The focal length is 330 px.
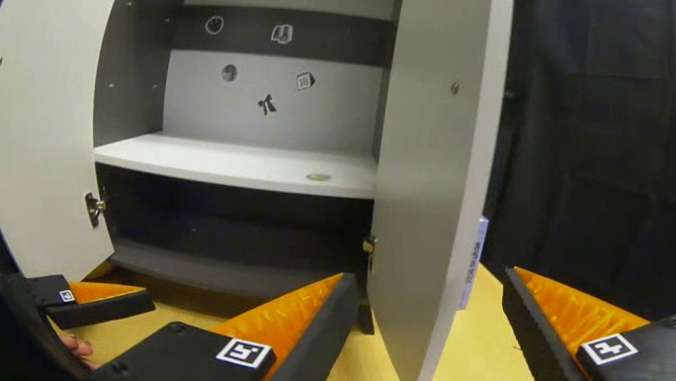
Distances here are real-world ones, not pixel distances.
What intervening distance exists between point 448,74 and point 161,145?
20.58 inches

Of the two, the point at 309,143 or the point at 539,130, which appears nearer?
the point at 309,143

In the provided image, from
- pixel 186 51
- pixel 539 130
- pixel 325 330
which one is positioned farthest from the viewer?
pixel 539 130

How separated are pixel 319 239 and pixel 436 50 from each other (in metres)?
0.59

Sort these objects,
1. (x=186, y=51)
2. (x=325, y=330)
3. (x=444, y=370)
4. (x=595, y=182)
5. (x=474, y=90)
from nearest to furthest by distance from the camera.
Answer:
(x=325, y=330) → (x=474, y=90) → (x=444, y=370) → (x=186, y=51) → (x=595, y=182)

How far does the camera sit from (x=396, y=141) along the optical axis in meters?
0.34

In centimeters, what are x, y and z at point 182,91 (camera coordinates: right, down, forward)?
(-35.8, -21.8, 61.3)

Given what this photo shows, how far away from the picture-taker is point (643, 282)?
575mm

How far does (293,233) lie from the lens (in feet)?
2.46

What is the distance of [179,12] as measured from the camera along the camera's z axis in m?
0.54

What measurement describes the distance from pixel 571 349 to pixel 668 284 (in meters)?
0.97

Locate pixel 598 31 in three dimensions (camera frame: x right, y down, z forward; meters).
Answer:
(0.809, -0.556, 0.628)

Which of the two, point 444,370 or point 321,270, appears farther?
point 321,270

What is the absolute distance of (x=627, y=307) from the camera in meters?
0.62

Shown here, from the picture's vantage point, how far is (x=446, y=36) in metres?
0.20

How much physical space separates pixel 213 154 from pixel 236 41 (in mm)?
276

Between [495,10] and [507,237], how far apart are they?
1.15m

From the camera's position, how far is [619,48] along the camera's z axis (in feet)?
1.89

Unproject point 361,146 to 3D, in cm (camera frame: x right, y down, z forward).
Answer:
(4.8, -10.3, 65.9)

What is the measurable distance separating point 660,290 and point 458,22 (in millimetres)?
1012

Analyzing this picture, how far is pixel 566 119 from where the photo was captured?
806 millimetres

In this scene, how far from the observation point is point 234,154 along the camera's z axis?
55.0 centimetres

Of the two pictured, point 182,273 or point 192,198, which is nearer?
point 182,273
